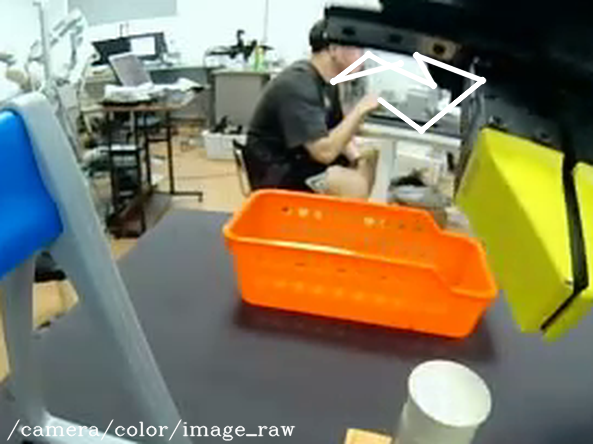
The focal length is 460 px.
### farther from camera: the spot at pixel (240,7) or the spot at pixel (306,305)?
the spot at pixel (240,7)

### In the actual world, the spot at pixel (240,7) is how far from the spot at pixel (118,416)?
around 541.8 cm

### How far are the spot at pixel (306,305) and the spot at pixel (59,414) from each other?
around 28.1 cm

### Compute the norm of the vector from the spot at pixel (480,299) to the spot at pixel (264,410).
around 24.5 cm

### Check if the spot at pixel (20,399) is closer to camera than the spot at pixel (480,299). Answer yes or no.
yes

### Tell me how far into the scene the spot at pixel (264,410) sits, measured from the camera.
around 36.9 cm

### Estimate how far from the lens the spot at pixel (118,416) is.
around 34.7 cm

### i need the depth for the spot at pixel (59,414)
around 34.1 cm

